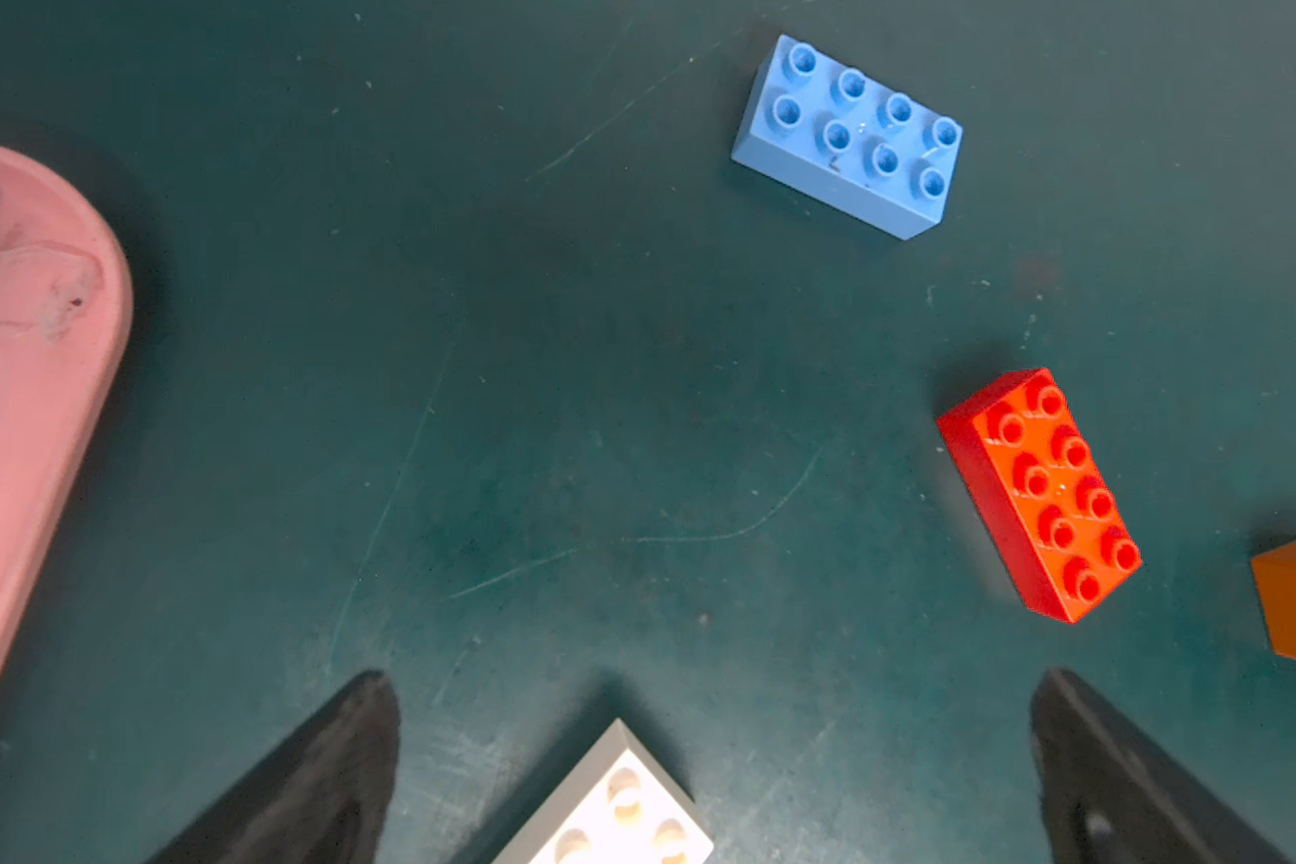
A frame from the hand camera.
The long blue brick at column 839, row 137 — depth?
Around 0.197 meters.

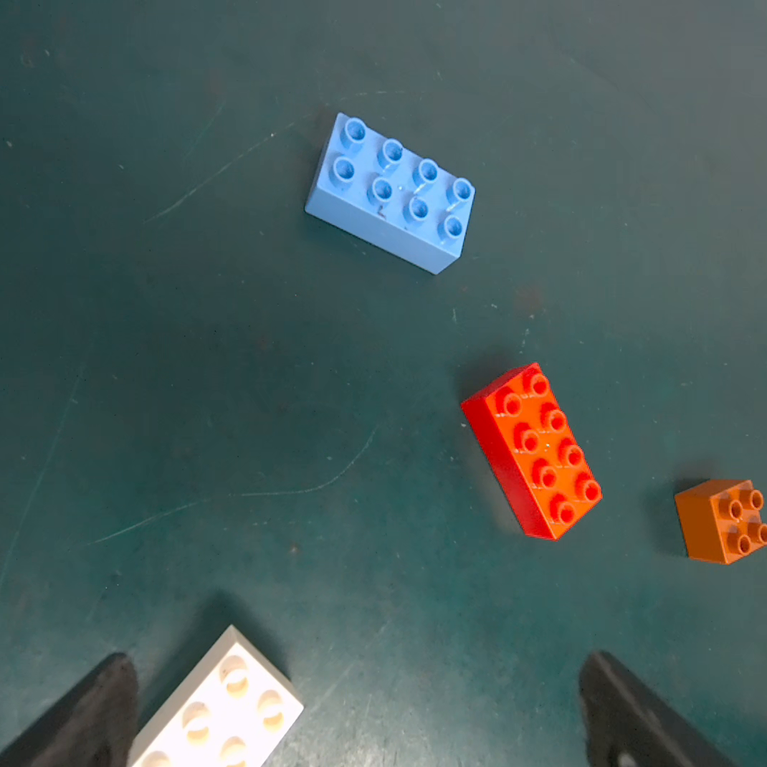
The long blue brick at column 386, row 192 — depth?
Around 0.185 meters.

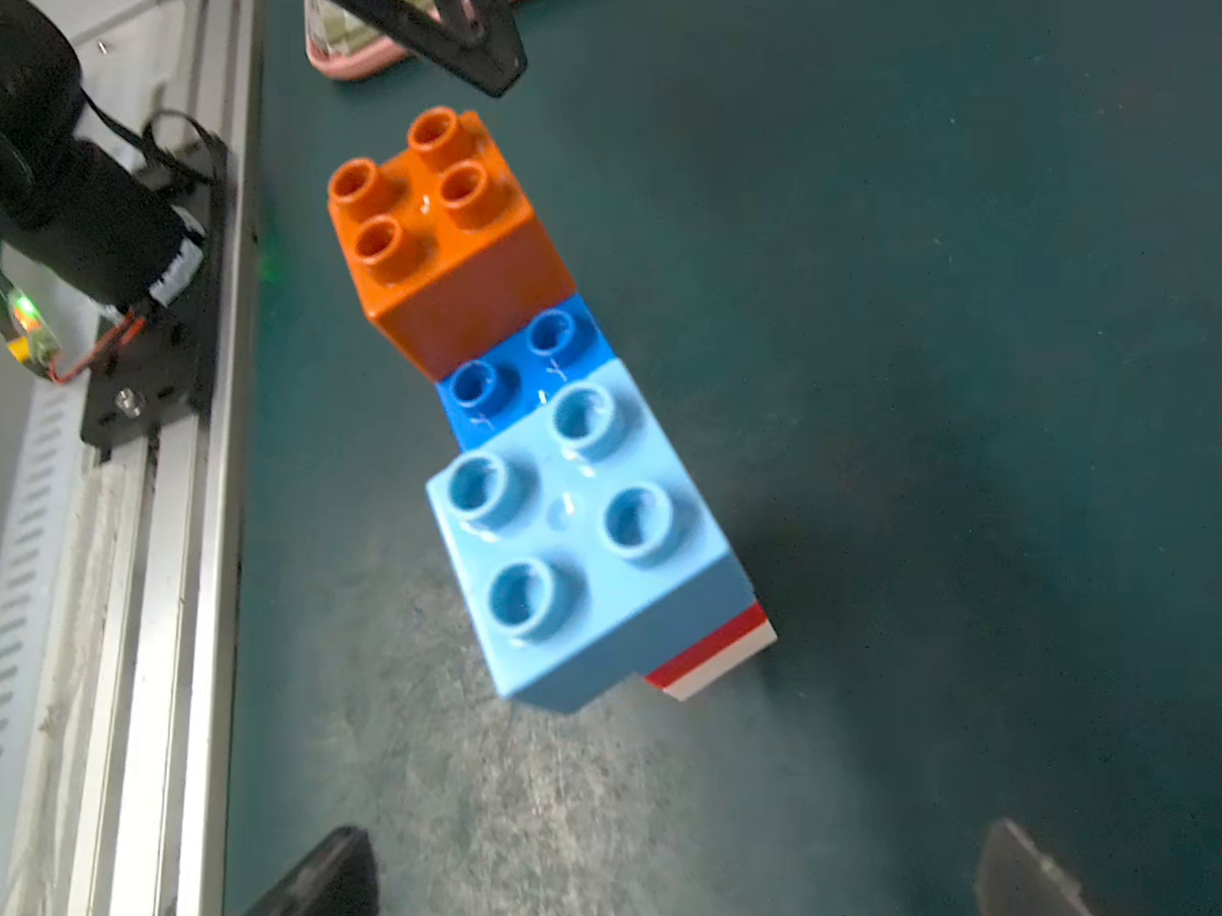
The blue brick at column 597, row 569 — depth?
Around 0.091 meters.

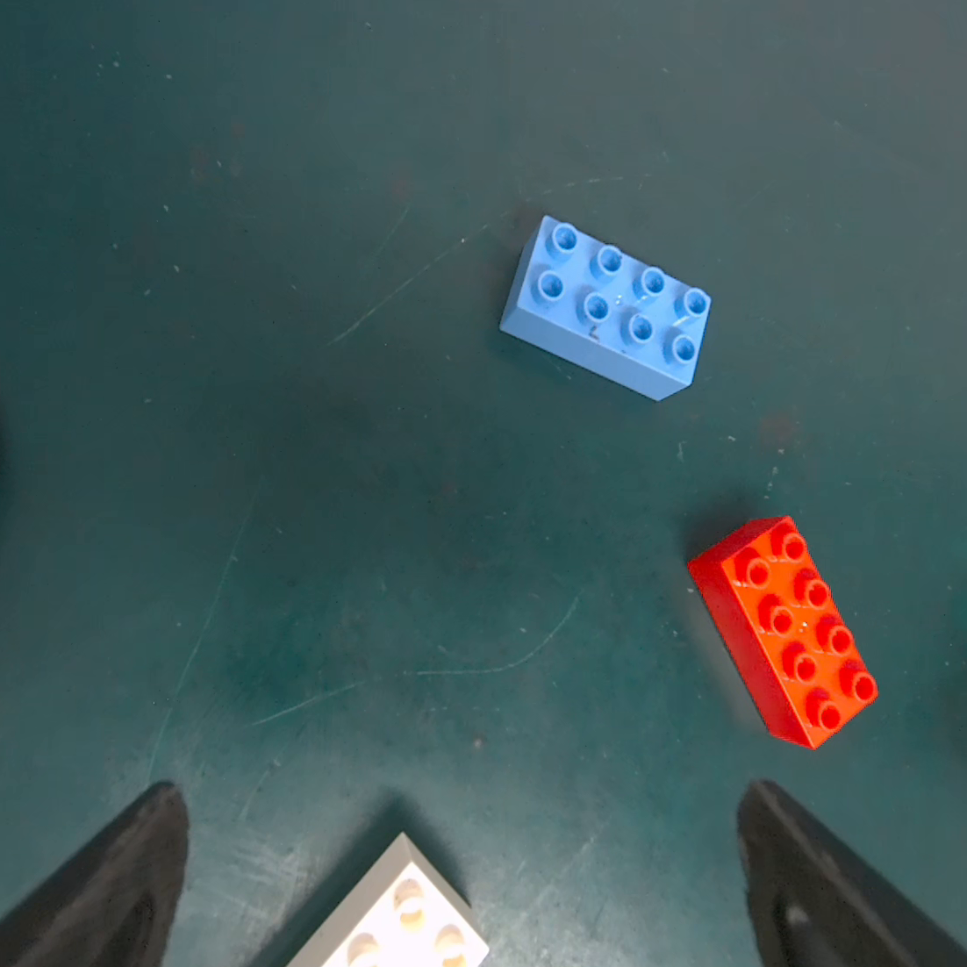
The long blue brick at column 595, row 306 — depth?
Around 0.187 meters.

